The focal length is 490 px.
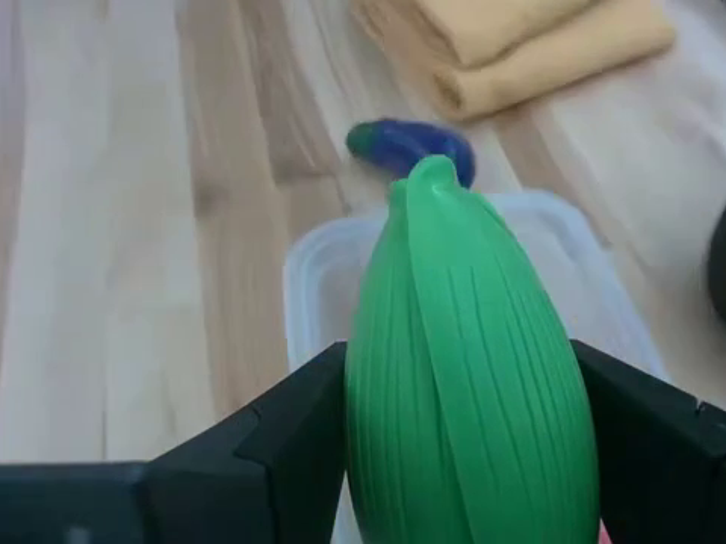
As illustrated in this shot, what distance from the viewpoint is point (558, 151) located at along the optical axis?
0.282 meters

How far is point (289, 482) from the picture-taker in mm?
66

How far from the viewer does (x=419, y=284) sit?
0.081m

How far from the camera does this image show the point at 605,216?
10.12 inches

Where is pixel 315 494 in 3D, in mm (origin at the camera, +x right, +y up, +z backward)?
(-7, -34, -76)

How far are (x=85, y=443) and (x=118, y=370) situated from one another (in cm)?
3.1

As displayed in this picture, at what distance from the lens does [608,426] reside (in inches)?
3.11

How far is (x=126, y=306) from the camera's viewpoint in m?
0.242

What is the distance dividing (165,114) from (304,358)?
0.683 ft

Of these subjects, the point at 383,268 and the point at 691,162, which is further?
the point at 691,162

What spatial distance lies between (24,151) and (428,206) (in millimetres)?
293

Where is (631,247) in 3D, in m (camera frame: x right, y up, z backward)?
(0.142, 0.013, -0.247)

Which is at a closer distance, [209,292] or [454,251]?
[454,251]

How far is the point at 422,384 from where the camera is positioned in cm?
7.6

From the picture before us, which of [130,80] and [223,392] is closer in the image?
[223,392]

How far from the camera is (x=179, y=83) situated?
1.053 feet

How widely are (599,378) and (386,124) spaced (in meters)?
0.207

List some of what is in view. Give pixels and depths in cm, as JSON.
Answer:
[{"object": "green ribbed toy vegetable", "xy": [471, 395], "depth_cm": 7.3}]
